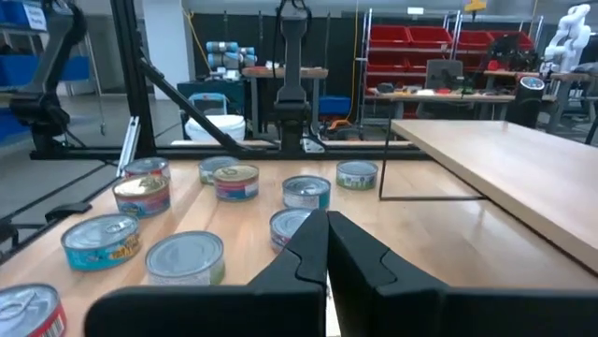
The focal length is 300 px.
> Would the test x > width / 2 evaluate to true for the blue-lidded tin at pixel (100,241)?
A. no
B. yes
A. no
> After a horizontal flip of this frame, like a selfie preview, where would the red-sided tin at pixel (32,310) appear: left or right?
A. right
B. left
A. right
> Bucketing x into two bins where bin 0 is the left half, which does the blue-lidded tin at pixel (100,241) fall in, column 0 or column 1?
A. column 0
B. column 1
A. column 0
